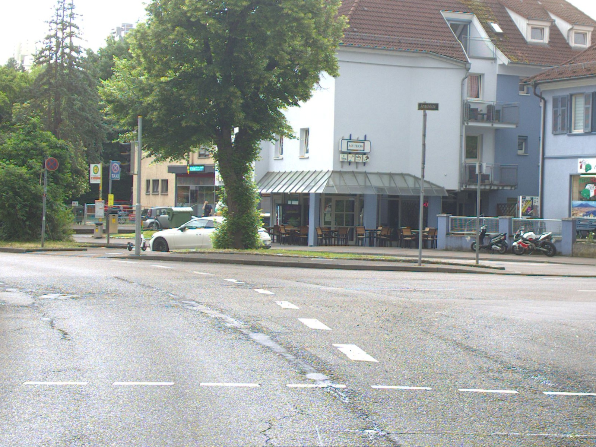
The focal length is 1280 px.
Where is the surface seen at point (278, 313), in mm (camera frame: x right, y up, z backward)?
(-275, -1240, -17648)

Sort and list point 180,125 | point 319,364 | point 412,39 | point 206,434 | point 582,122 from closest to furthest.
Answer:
point 206,434, point 319,364, point 180,125, point 582,122, point 412,39

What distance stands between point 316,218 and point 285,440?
5546cm

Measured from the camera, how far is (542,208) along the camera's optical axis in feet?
175

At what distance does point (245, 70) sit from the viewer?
1464 inches

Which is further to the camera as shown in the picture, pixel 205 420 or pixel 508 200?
pixel 508 200

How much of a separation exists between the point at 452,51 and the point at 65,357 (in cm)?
4742

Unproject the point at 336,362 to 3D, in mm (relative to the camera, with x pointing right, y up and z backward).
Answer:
(367, -1315, -12131)

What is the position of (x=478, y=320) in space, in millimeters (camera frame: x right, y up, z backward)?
(2487, -1336, -17568)

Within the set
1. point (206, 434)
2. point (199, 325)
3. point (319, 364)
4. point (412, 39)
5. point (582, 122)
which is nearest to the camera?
point (206, 434)

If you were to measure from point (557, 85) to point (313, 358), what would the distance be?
1725 inches

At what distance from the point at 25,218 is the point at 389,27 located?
2187cm

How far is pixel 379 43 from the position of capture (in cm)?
5653

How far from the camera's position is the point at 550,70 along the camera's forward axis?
61202 millimetres

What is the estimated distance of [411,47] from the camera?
187 ft

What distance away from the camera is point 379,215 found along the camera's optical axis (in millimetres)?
57255

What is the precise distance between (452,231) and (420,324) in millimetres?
35961

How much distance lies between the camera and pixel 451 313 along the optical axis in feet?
61.6

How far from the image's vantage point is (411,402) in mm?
9829

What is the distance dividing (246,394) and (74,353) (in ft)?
10.1

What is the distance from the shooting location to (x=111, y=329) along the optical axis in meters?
15.0

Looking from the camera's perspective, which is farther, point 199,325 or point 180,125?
point 180,125

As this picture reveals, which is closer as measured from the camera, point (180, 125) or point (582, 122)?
point (180, 125)
